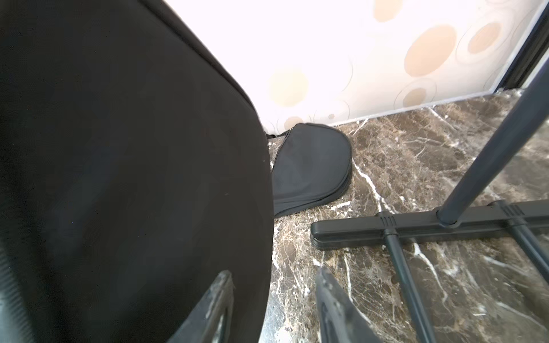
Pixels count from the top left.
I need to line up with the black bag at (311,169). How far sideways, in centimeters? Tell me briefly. Best guess: 7.8 centimeters to the right.
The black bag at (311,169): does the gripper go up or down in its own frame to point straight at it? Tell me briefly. The gripper should go down.
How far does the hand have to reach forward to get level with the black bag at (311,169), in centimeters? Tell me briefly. 30.2 centimeters ahead.
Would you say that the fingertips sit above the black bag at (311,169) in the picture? No.
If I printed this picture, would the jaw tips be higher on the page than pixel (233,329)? Yes.
